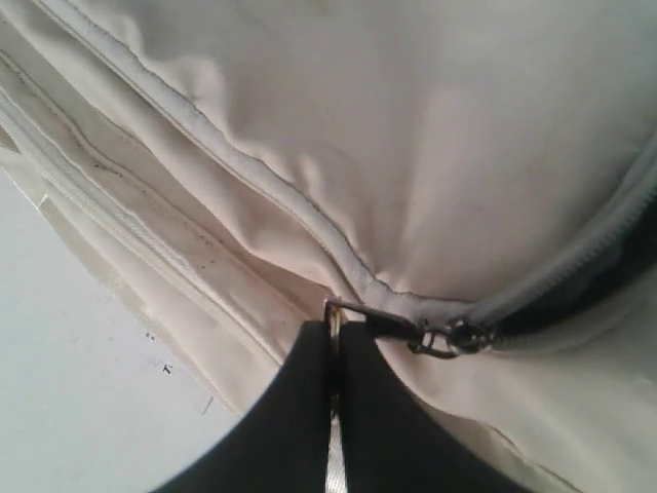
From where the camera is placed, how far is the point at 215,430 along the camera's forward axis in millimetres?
303

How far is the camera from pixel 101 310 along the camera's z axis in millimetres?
333

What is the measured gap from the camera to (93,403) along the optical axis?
12.46 inches

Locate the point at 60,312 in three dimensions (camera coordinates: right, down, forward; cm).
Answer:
(-17.5, 5.8, 33.5)

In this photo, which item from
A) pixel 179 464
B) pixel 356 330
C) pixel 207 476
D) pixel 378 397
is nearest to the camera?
pixel 207 476

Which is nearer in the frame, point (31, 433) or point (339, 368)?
point (339, 368)

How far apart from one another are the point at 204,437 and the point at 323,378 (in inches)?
9.60

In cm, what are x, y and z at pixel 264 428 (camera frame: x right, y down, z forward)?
(-0.9, 3.0, 7.4)

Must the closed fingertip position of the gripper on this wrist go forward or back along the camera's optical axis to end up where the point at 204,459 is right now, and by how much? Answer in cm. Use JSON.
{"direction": "back", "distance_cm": 5.3}

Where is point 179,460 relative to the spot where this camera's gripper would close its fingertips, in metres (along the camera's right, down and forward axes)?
(-0.088, 0.107, 0.180)

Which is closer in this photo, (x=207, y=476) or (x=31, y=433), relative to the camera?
(x=207, y=476)

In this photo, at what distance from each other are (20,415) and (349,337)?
309 millimetres

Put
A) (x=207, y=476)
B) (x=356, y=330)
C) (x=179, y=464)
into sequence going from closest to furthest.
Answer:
(x=207, y=476), (x=356, y=330), (x=179, y=464)

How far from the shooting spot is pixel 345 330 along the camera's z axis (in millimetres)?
110

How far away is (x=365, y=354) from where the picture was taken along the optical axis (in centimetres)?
9.8

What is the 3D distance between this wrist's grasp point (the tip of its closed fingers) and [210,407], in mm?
214

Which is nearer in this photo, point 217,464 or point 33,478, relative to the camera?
point 217,464

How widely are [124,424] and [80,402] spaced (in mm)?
33

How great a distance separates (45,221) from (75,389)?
11.7cm

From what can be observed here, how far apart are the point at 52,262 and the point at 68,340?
0.055m

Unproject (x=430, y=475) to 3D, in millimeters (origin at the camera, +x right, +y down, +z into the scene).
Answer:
(13, 30, 62)

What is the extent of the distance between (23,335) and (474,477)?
1.154ft

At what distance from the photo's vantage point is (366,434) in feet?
0.242

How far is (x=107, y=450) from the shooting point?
1.010 feet

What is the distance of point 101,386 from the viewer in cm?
31.9

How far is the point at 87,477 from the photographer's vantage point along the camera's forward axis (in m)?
0.305
